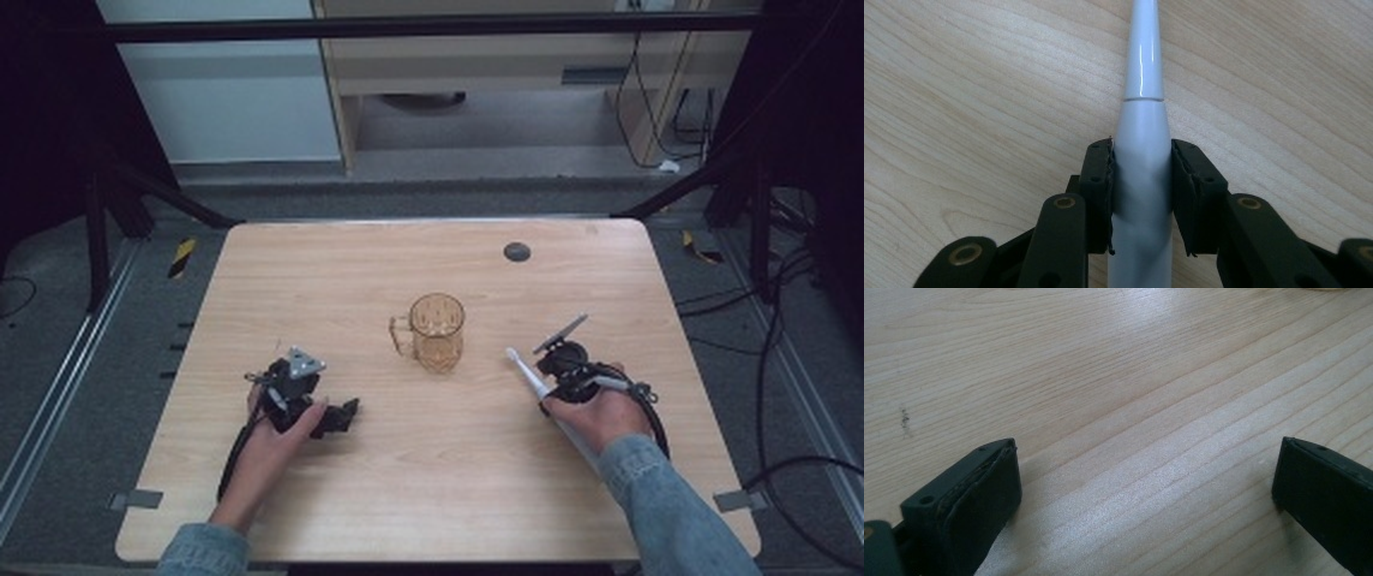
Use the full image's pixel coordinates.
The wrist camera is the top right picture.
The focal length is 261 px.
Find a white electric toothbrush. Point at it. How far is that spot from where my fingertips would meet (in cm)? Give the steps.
Where the fingertips would meet: at (1138, 163), depth ≈ 11.2 cm
White electric toothbrush: at (1140, 149), depth ≈ 8.7 cm
Ahead = object depth - fingertip depth = 8.7 - 11.2 = -2.5 cm
Right of the fingertips ≈ -0.1 cm
Down from the fingertips ≈ -0.7 cm
Distance = √(ahead² + right² + down²) = √((-2.5)² + (-0.1)² + (-0.7)²) = 2.6 cm
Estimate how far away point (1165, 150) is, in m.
0.089
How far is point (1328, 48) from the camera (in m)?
0.117
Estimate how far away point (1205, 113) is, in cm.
11.8
